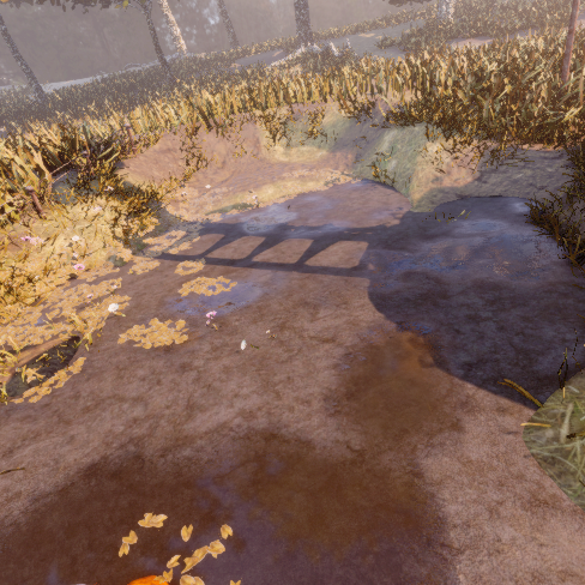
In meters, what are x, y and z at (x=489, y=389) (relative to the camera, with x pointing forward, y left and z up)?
(3.98, -2.14, -1.04)

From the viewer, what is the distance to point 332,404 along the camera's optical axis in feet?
14.0

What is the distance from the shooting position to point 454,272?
6.08 meters

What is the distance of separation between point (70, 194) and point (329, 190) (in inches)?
266

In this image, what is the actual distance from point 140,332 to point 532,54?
13.6 m

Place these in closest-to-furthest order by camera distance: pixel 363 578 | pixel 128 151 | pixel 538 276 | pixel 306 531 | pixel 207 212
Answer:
pixel 363 578 → pixel 306 531 → pixel 538 276 → pixel 207 212 → pixel 128 151

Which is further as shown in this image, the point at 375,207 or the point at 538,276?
the point at 375,207

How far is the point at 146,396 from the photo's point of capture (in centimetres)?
506

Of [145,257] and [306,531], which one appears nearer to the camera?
[306,531]

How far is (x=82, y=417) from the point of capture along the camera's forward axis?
4.97 m

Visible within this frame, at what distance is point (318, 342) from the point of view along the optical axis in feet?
17.3

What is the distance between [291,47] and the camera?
39283 millimetres

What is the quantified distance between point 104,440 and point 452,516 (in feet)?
12.3

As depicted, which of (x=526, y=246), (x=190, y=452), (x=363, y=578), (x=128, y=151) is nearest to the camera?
(x=363, y=578)

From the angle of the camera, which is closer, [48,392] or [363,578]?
[363,578]

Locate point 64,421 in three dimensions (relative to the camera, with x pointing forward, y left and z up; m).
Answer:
(4.98, 2.79, -1.58)

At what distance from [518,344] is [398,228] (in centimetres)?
408

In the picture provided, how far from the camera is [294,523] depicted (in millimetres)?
3265

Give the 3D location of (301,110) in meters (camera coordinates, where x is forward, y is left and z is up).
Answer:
(14.90, -0.40, 7.05)

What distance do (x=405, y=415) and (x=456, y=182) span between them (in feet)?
23.2

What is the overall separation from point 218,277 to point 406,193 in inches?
207

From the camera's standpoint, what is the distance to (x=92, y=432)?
185 inches

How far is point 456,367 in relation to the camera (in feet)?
14.3
